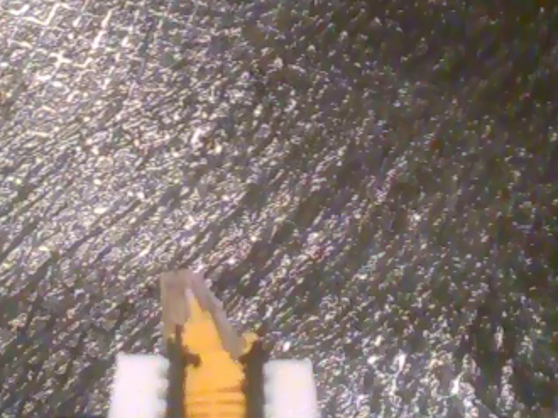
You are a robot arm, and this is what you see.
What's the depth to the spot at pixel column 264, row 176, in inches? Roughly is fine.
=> 14 inches
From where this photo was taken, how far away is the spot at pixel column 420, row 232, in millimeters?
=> 351 millimeters
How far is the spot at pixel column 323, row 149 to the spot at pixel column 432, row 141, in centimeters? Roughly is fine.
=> 4 centimeters
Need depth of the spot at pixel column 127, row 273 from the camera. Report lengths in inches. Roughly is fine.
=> 13 inches
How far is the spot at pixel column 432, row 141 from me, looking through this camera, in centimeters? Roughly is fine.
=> 36 centimeters
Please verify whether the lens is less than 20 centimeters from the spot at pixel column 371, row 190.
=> No
